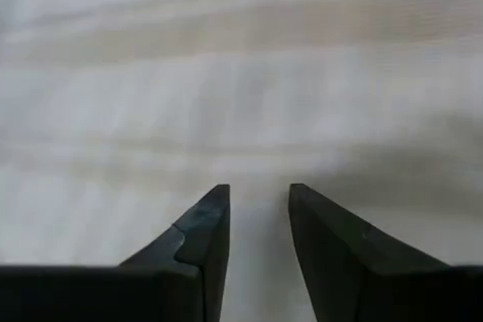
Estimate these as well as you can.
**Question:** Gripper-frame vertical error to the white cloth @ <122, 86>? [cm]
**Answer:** up 2.2 centimeters

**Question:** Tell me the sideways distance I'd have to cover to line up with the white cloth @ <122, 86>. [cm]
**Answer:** left 7.3 centimeters

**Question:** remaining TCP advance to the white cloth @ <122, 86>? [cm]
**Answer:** 9.6 centimeters

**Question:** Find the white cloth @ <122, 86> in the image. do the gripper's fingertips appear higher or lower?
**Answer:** lower

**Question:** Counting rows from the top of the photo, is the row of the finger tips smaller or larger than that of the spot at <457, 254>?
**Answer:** smaller

